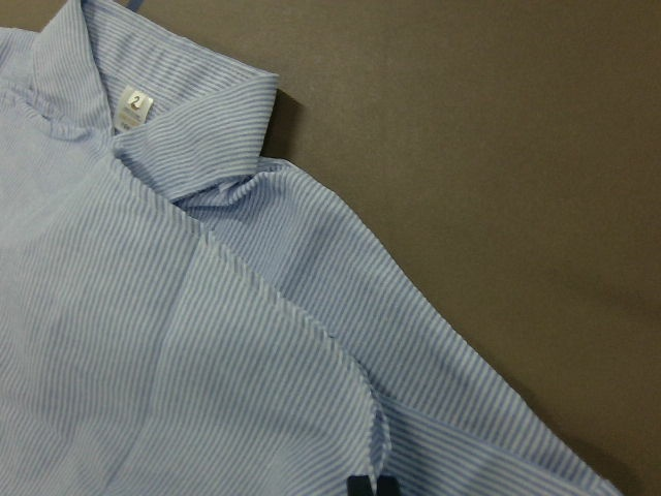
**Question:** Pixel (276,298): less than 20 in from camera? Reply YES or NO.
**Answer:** YES

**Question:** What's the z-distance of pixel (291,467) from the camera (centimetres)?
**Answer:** 18.0

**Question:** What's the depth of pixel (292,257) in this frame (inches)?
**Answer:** 7.8

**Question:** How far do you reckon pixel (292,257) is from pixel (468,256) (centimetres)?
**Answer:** 7.0

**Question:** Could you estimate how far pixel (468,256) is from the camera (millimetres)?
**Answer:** 180

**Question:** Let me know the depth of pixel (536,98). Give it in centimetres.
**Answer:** 18.1

